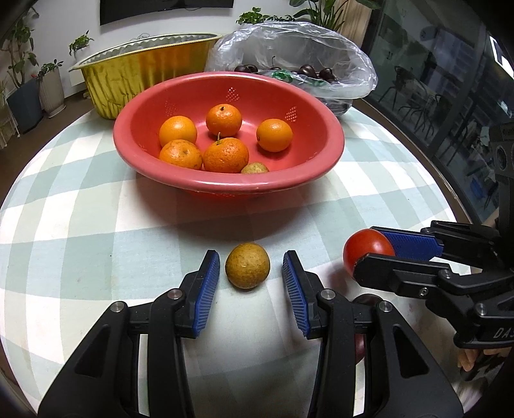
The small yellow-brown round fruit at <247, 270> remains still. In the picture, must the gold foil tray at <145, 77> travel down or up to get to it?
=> down
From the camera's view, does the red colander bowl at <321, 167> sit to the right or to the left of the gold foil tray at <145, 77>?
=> right
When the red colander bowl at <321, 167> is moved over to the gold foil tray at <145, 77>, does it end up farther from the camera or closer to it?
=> farther
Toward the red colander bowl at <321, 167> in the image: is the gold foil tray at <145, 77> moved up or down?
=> down
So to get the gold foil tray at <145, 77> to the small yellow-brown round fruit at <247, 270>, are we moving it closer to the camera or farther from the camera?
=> closer
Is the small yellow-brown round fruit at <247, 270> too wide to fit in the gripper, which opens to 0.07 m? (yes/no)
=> no
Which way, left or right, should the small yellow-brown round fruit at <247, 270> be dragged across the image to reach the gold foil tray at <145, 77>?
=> left
